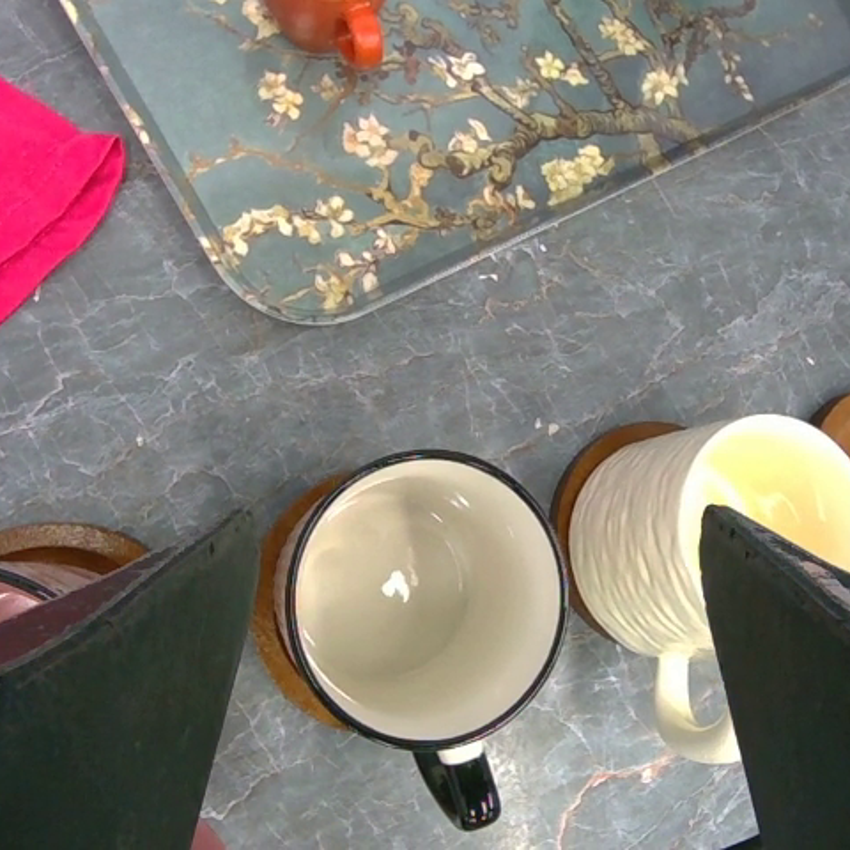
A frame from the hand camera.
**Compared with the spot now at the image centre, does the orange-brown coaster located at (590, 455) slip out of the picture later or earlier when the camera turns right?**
later

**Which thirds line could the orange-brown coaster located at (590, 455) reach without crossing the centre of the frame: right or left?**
right

